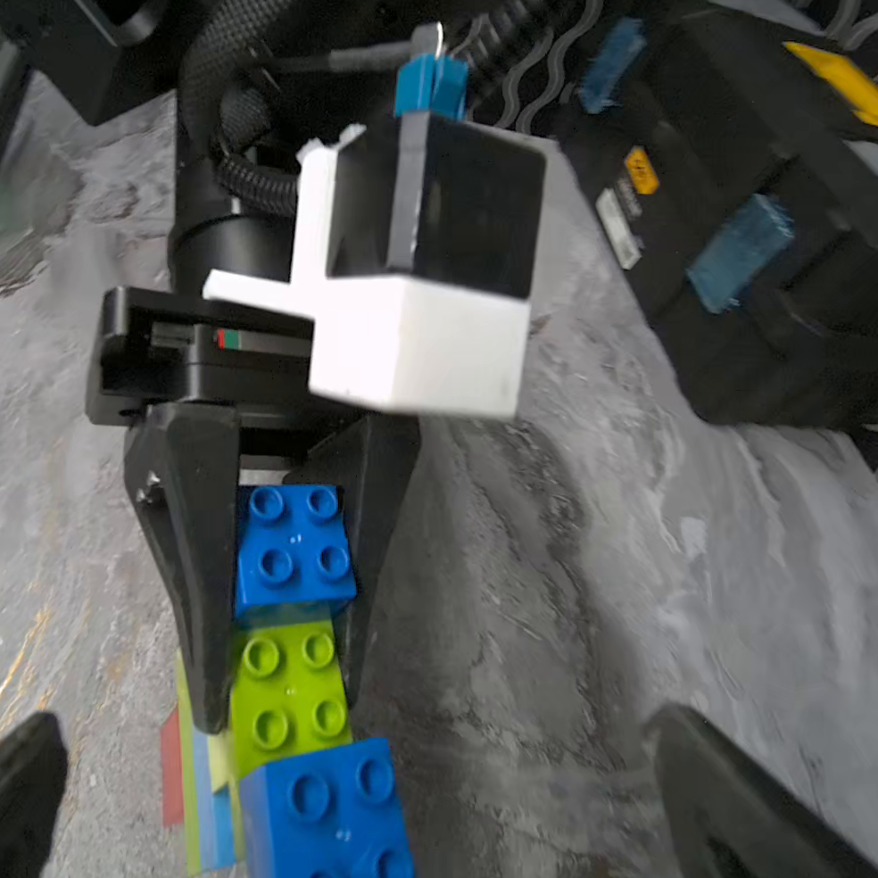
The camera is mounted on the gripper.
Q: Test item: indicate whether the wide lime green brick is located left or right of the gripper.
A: Should be left.
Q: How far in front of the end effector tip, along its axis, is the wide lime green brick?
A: Still 1.8 inches.
